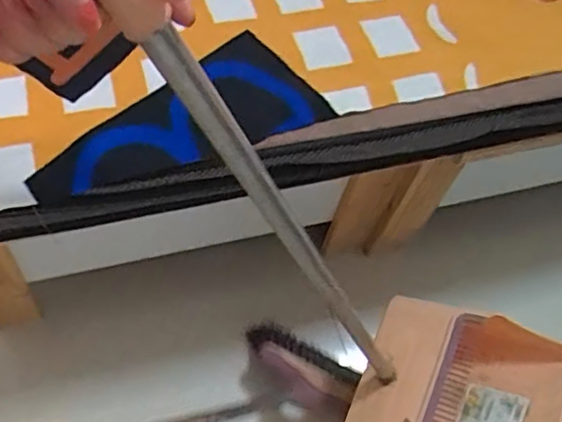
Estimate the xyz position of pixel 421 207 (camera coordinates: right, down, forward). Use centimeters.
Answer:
(22.1, -0.5, 100.6)

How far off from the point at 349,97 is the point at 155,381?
69.5 centimetres

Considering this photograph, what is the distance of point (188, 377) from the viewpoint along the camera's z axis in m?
1.116

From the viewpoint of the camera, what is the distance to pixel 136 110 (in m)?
0.639

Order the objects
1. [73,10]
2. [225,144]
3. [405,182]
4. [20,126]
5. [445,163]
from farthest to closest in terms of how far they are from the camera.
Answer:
[405,182] > [445,163] > [20,126] > [225,144] > [73,10]

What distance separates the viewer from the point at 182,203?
0.720 m

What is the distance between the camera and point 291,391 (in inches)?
37.50

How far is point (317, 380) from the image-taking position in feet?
3.074

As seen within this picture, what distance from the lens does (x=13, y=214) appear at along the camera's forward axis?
610 millimetres

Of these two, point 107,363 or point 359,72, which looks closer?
point 359,72

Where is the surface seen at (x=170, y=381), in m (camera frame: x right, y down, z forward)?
(-0.215, 0.330, 1.118)

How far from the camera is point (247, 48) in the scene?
2.504 ft

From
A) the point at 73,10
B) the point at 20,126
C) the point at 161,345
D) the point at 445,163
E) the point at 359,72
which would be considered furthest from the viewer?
the point at 161,345

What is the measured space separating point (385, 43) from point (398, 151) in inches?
5.90

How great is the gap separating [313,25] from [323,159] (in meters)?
0.192

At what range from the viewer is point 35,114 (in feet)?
2.062

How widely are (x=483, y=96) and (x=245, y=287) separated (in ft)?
1.756

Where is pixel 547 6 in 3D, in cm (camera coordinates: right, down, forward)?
(35.4, -27.6, 87.6)

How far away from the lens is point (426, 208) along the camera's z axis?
39.92 inches

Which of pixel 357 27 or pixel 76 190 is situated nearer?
pixel 76 190

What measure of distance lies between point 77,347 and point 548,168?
0.939 metres

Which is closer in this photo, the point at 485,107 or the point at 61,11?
the point at 61,11

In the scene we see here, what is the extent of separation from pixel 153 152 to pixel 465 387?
20.92 inches
